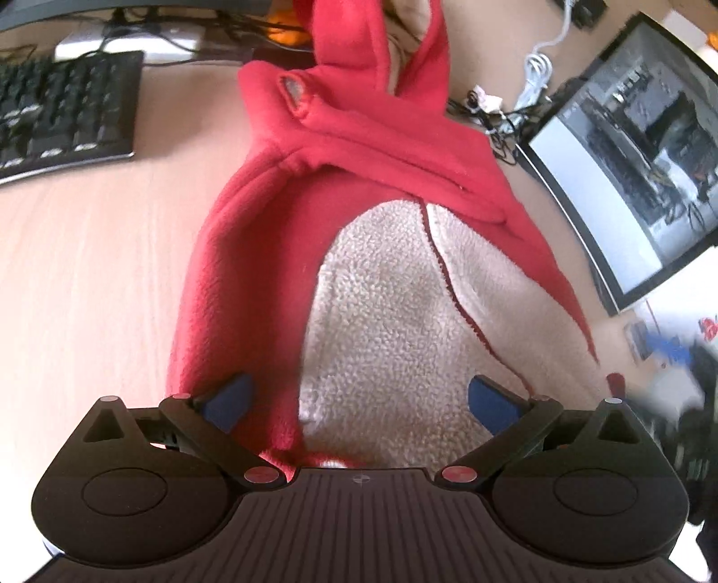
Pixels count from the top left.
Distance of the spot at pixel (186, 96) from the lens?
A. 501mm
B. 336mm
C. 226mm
C
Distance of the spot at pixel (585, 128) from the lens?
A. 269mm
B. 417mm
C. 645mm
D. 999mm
B
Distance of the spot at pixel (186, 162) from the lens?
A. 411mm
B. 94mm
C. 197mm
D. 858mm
C
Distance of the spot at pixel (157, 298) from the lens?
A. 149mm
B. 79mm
A
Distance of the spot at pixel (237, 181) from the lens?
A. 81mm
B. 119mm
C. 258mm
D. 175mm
D
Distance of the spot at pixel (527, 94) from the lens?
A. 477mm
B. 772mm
A
